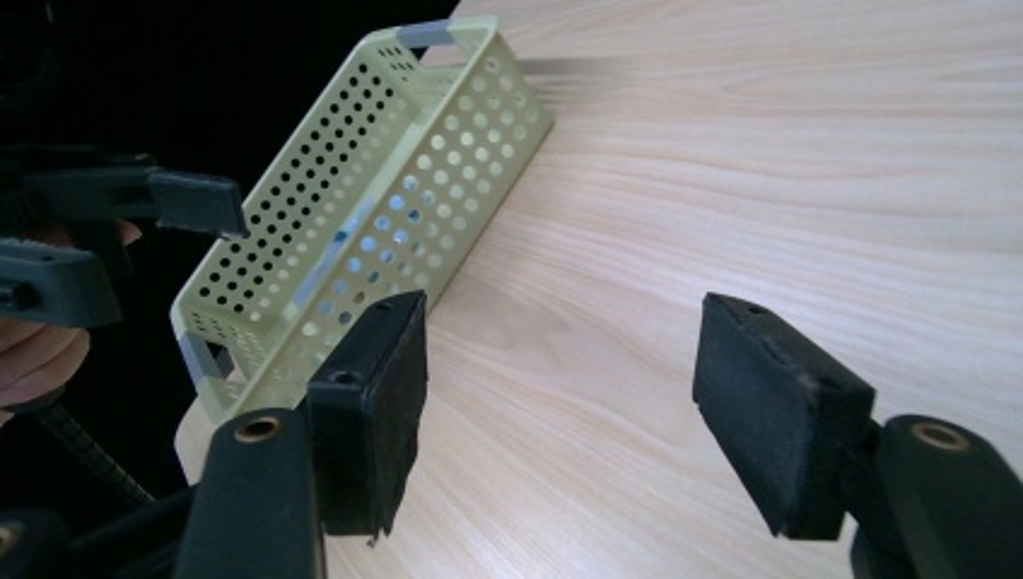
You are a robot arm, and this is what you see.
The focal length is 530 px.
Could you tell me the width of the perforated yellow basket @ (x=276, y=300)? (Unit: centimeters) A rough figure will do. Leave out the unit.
29
